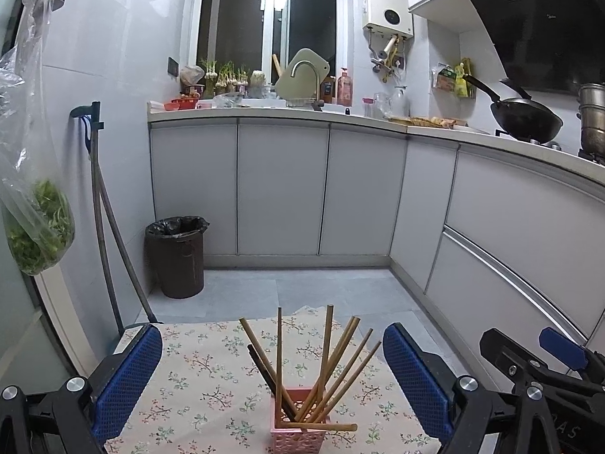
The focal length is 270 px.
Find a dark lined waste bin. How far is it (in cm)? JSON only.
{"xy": [174, 240], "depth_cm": 99.7}
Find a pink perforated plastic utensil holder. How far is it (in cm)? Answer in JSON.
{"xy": [290, 442], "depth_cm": 30.6}
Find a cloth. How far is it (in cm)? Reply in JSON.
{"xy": [191, 450], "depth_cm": 32.2}
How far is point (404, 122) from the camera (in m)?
1.266
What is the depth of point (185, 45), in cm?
136.7
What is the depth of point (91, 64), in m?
0.501
